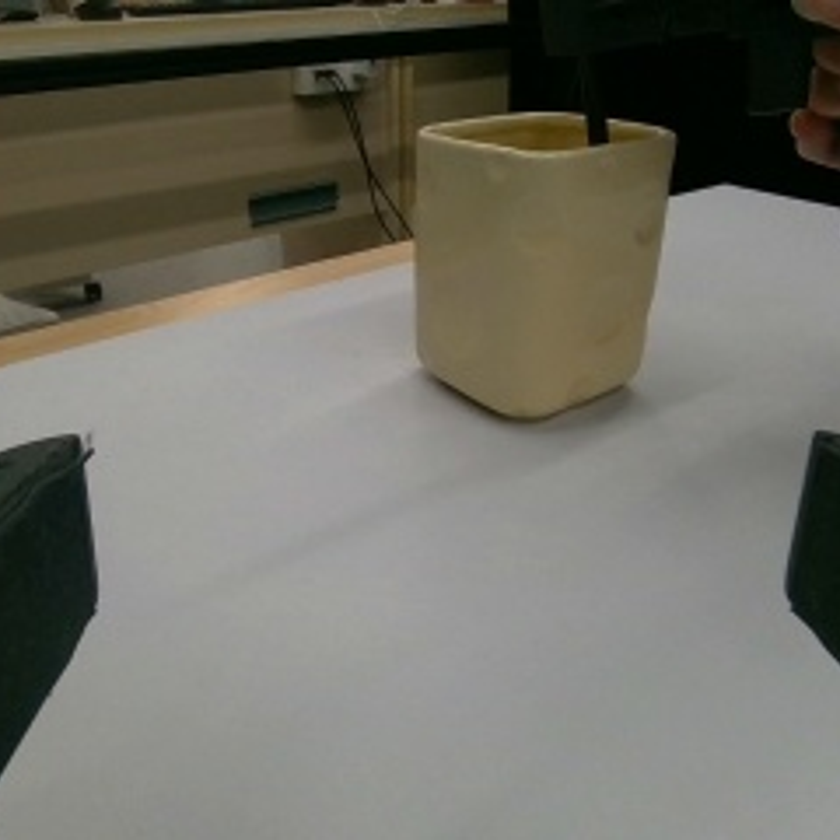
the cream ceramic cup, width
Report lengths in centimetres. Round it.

10cm

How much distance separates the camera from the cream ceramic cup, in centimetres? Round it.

27cm

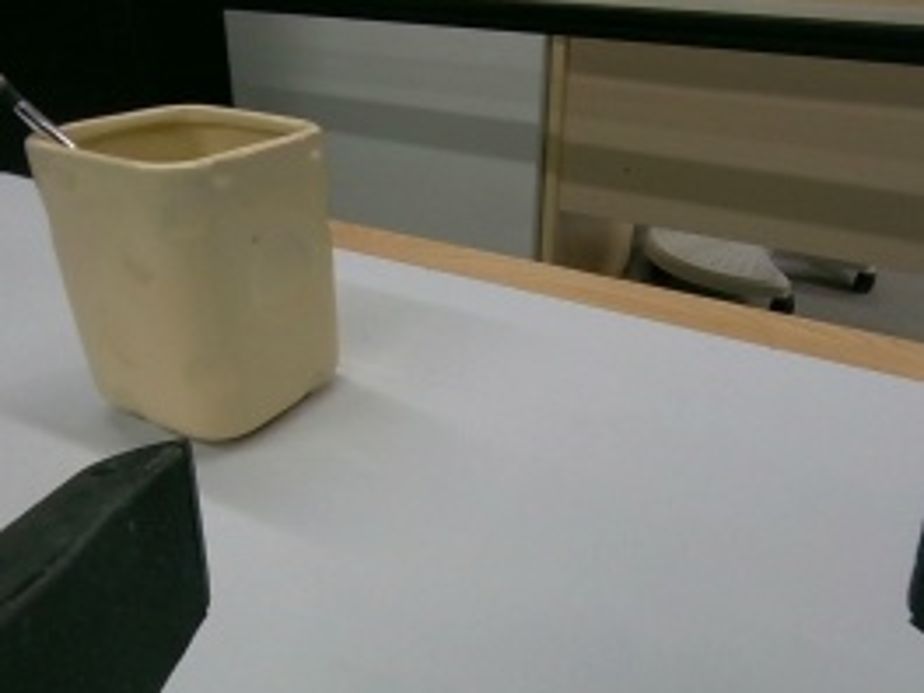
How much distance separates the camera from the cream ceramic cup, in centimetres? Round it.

24cm

